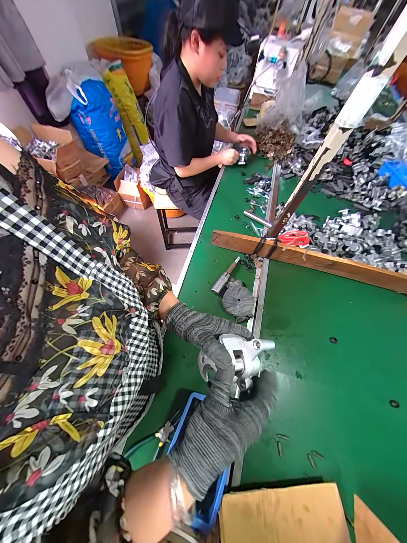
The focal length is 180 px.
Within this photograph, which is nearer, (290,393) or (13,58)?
(290,393)

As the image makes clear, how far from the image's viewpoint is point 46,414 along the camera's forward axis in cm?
14.9

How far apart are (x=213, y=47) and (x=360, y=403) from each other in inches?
47.91

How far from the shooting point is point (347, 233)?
720 millimetres

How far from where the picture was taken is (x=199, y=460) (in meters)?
0.18

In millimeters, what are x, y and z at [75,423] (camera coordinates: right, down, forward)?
(-115, 135, 159)

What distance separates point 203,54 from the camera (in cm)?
62.9

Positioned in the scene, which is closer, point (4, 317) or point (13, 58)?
point (4, 317)

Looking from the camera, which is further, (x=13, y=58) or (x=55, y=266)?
(x=13, y=58)

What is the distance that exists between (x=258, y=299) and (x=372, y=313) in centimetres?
41.4

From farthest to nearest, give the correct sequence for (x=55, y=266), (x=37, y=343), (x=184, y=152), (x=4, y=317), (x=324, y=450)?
1. (x=184, y=152)
2. (x=324, y=450)
3. (x=55, y=266)
4. (x=37, y=343)
5. (x=4, y=317)

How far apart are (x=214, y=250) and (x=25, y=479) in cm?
64.6

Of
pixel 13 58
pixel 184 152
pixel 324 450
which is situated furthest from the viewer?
pixel 13 58

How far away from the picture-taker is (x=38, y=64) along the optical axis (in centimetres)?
115.5

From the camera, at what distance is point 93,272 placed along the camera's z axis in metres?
0.21

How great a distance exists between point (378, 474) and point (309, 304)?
446 mm

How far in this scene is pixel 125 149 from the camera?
64.88 inches

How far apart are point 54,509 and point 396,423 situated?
783 mm

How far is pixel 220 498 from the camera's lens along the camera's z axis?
0.38 meters

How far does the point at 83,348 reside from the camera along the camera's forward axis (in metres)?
0.18

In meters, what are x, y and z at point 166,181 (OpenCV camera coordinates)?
(-0.204, -0.498, 0.985)

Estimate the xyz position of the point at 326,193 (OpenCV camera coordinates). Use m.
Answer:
(0.619, -0.395, 0.899)

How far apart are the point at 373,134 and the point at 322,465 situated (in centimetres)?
161.8
